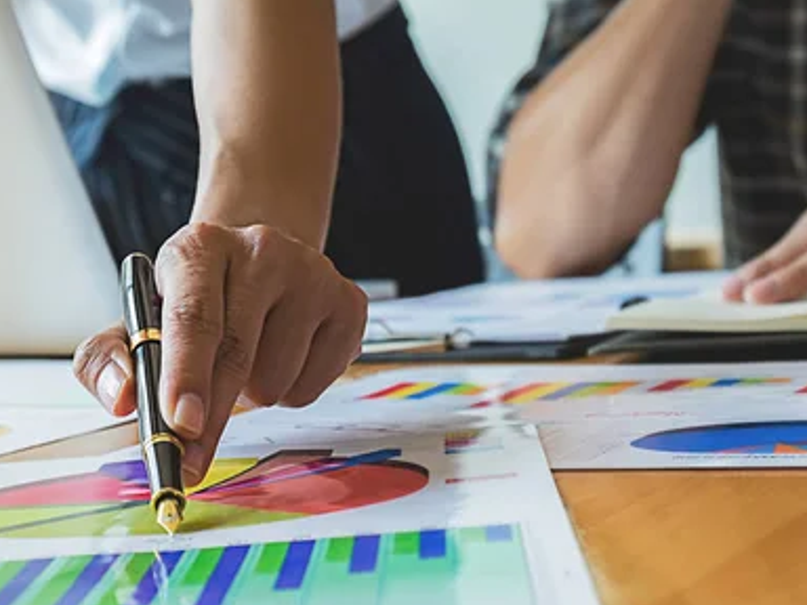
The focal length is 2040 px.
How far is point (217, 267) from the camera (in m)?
1.020
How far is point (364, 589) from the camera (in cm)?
79.4
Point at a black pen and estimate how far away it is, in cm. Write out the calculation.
Location: (150, 393)
Opposite edges: (133, 255), (171, 534)
Size in the image = √((171 − 133)² + (534 − 255)²) = 282 px
Actual size ≈ 13.0 cm
Depth = focal length × actual size / size in the image = 2040 × 13.0 / 282 = 94.0 cm
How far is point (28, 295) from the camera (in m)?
1.347
